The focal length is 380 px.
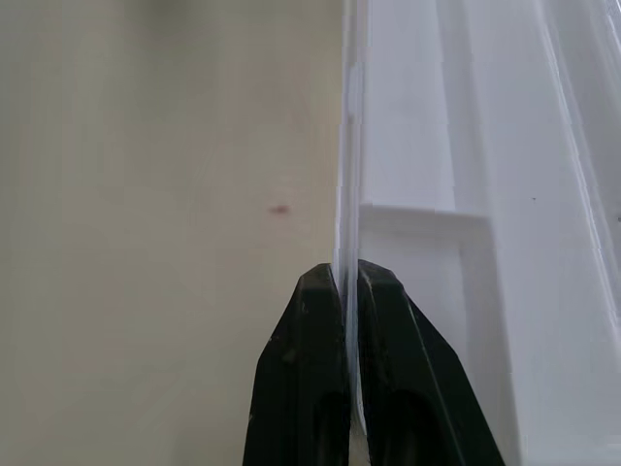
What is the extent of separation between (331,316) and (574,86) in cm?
13.5

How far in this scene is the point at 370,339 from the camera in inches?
2.80

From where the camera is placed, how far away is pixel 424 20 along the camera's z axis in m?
0.144

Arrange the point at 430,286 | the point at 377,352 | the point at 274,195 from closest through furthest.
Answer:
the point at 377,352, the point at 430,286, the point at 274,195

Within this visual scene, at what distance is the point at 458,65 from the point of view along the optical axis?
0.141 m

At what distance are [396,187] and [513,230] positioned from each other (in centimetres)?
3.9

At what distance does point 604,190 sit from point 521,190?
27 mm

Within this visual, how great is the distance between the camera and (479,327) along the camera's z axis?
0.108 m

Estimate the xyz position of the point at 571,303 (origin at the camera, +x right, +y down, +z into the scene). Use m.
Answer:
(0.078, 0.021, 0.112)

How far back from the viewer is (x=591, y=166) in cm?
12.7

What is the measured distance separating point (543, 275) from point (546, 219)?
19 millimetres

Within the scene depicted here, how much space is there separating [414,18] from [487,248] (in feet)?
0.299

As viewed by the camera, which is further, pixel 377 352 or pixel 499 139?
pixel 499 139

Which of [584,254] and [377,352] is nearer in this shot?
[377,352]

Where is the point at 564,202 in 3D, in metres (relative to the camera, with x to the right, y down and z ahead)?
(0.084, -0.010, 0.123)

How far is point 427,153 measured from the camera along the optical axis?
0.422 ft

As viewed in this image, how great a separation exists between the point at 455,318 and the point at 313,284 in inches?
2.09

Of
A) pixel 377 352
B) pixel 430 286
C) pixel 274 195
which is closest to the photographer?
pixel 377 352

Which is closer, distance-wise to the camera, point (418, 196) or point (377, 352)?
point (377, 352)

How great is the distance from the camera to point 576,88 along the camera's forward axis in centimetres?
13.8

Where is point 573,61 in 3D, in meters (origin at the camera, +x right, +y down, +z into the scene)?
(0.100, -0.064, 0.141)

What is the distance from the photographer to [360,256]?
4.49 inches

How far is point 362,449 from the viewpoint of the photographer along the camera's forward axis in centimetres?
7.5
